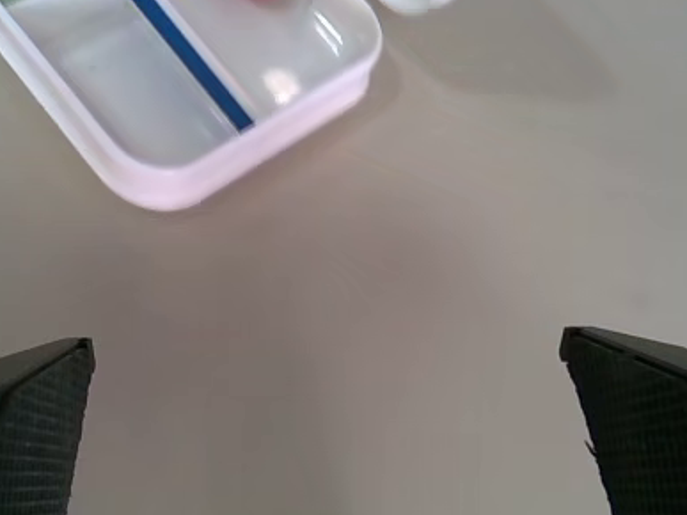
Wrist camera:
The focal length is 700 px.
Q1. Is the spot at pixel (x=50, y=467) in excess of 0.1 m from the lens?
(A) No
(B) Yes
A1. (A)

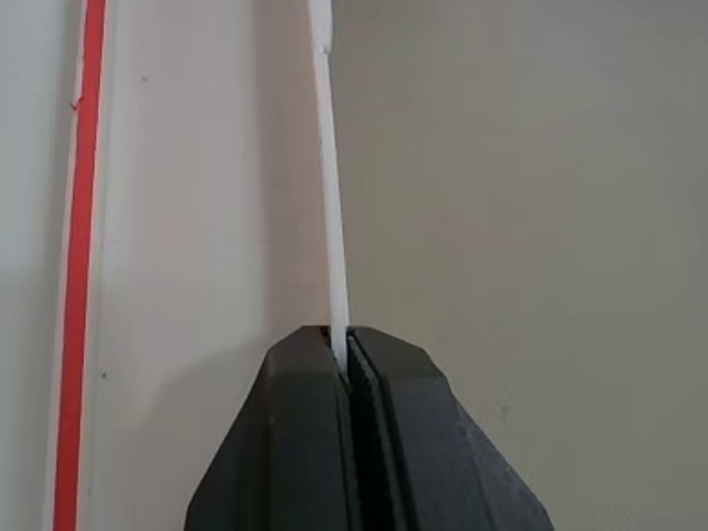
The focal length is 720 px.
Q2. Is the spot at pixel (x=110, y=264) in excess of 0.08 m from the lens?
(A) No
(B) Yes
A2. (B)

